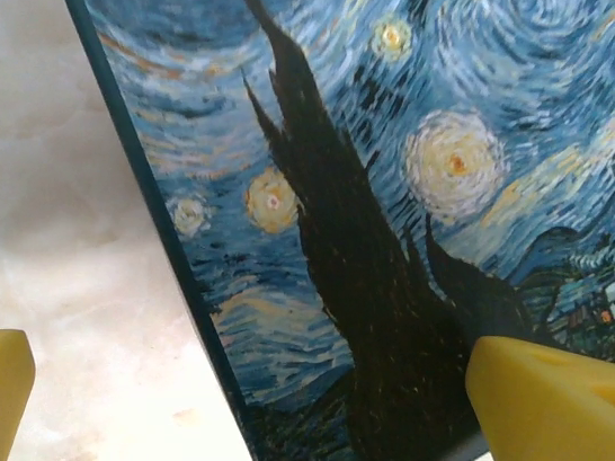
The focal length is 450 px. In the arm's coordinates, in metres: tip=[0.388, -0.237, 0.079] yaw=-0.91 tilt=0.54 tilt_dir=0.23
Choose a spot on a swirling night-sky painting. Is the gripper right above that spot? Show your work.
Swirling night-sky painting: at (424, 60)
Spot straight below the gripper: (250, 356)
Offset right in the picture ≈ 0.033 m
Offset up in the picture ≈ 0.063 m
Picture right, in the arm's axes = (cos(yaw), sin(yaw)) = (cos(-0.91), sin(-0.91)) = (0.614, -0.790)
Picture up, in the arm's axes = (-sin(yaw), cos(yaw)) = (0.790, 0.614)
Move = offset right · picture right + offset up · picture up = 0.033 · (0.614, -0.790) + 0.063 · (0.790, 0.614) = (0.070, 0.013) m
Target = tip + move = (0.388, -0.237) + (0.070, 0.013) = (0.458, -0.224) m
Distance to move = √(0.070² + 0.013²) = 0.071 m
Lined up (within 0.02 m)? 0.071 ≥ 0.02, so no
